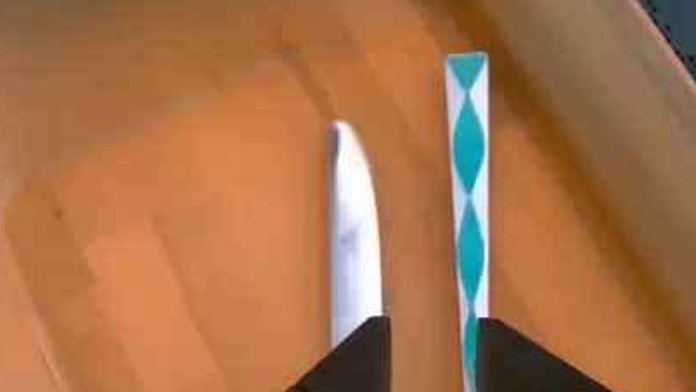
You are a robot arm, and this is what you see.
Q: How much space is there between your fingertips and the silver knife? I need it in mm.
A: 70 mm
